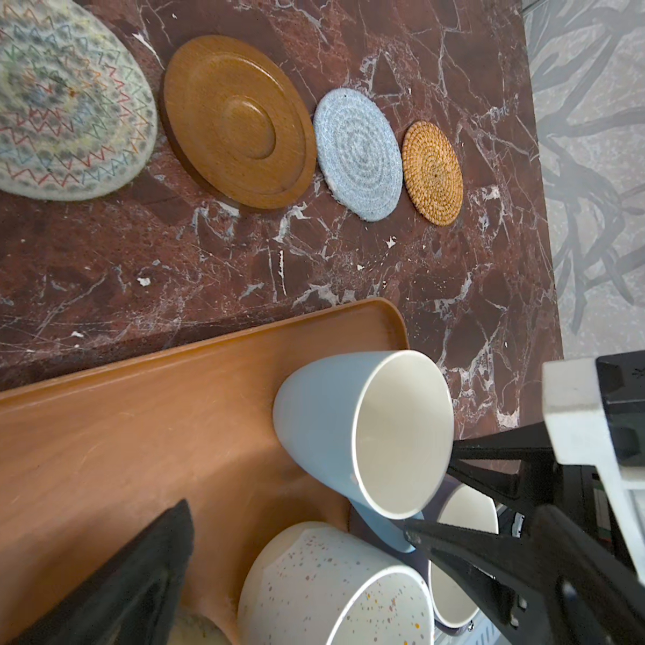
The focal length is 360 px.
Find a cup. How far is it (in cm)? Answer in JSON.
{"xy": [327, 589], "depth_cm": 18.6}
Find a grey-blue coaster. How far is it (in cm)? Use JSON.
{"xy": [356, 142], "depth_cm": 32.4}
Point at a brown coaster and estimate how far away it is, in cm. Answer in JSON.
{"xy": [428, 155], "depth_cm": 39.7}
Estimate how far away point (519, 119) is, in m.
0.574
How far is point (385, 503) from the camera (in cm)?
19.3
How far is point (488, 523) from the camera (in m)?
0.282
